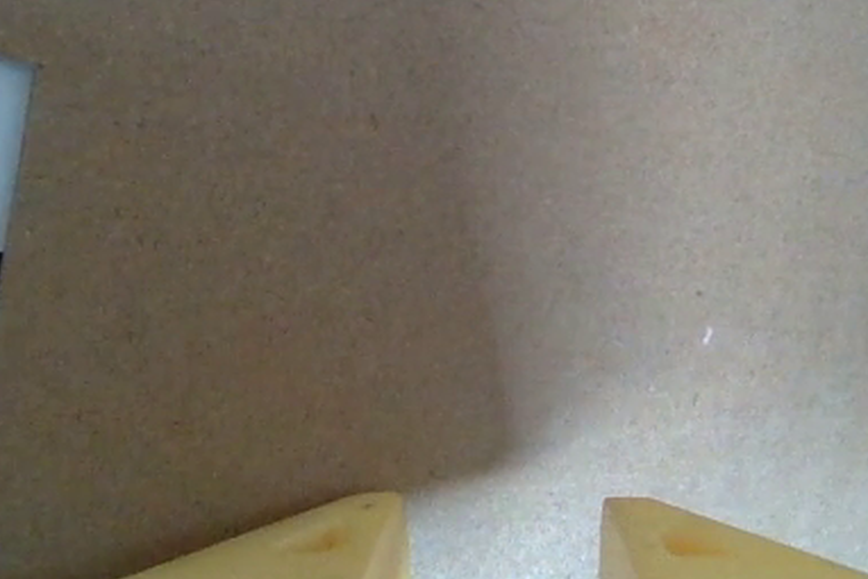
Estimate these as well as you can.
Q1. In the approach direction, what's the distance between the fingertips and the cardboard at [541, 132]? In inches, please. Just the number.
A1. 1

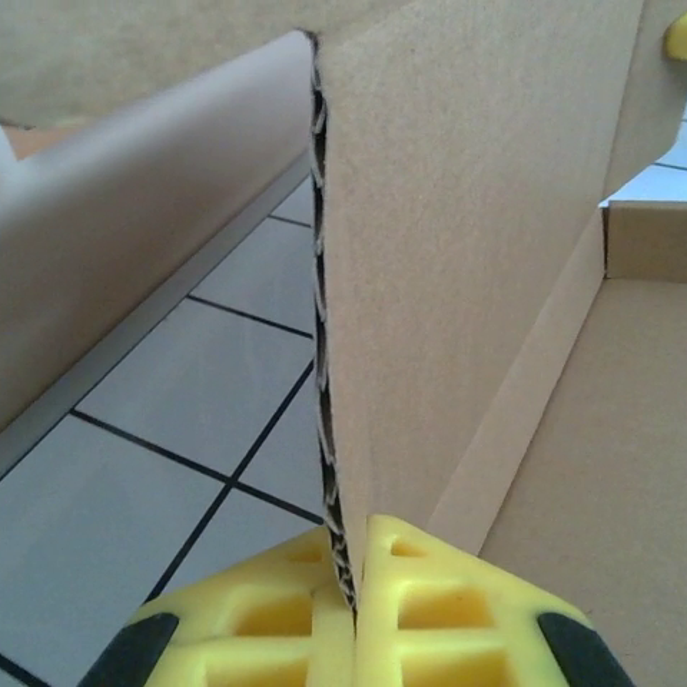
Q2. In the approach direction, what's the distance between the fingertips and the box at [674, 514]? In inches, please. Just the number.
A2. 4

